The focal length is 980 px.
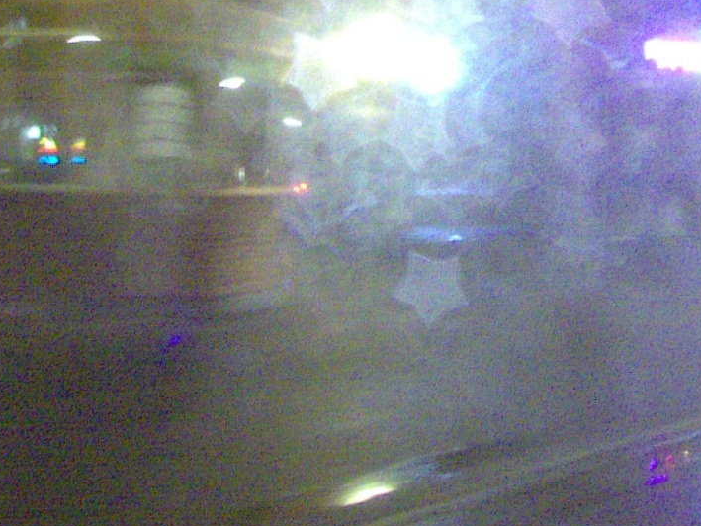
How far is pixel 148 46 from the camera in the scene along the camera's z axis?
8548 millimetres

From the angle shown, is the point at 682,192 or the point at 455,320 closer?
the point at 455,320

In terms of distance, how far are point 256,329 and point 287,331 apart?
0.95 ft

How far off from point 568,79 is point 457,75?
17998 millimetres

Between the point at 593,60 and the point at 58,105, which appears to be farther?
the point at 593,60

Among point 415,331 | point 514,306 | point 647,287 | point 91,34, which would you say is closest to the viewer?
point 91,34

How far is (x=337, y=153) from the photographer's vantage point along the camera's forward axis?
48.7 feet

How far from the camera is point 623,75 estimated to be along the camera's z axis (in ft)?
60.9

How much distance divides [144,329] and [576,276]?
694cm

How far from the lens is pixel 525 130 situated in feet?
69.5

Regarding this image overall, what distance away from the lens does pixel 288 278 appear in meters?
11.3

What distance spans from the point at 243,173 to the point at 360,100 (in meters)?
6.03

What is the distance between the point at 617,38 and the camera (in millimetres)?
18593

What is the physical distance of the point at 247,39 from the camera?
8.95 metres

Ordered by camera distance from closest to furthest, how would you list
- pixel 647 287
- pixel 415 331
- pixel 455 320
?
pixel 415 331
pixel 455 320
pixel 647 287

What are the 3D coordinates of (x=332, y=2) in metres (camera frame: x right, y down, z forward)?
(-0.18, -2.49, 9.60)

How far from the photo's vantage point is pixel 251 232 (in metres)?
9.18

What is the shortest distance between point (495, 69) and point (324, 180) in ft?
186

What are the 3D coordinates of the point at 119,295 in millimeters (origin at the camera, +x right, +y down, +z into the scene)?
(-2025, 263, 8506)

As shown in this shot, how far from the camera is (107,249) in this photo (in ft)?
27.7

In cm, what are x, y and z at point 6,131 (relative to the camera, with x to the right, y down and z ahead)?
(-370, -136, 1030)

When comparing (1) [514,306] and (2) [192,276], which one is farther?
(1) [514,306]

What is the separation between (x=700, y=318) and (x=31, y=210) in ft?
22.8
